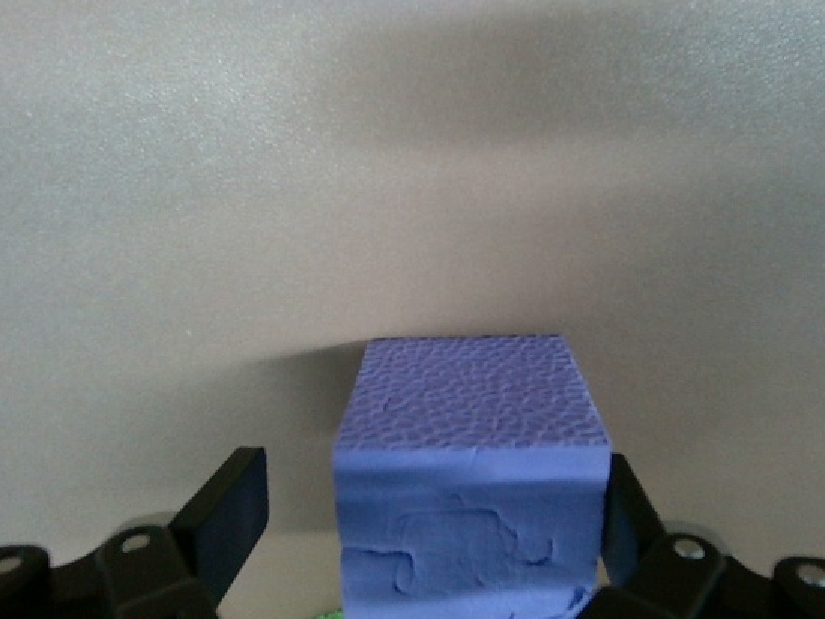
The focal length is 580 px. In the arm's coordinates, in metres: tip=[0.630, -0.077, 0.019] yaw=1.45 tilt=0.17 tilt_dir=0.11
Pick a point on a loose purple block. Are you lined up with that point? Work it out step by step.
Loose purple block: pixel (471, 492)
Going straight down, the gripper lands at: (430, 484)
Gap right in the picture ≈ 0.010 m
Gap up in the picture ≈ 0.021 m
Picture right, in the arm's axes = (cos(yaw), sin(yaw)) = (cos(1.45), sin(1.45)) = (0.121, 0.993)
Picture up, in the arm's axes = (-sin(yaw), cos(yaw)) = (-0.993, 0.121)
Move = gap right * picture right + gap up * picture up = 0.010 * (0.121, 0.993) + 0.021 * (-0.993, 0.121) = (-0.020, 0.012) m
Goal = tip + move = (0.630, -0.077) + (-0.020, 0.012) = (0.610, -0.065) m
Length of the move = sqrt((-0.020)^2 + 0.012^2) = 0.023 m
Lined up (within 0.02 m)? 0.023 >= 0.02, so no
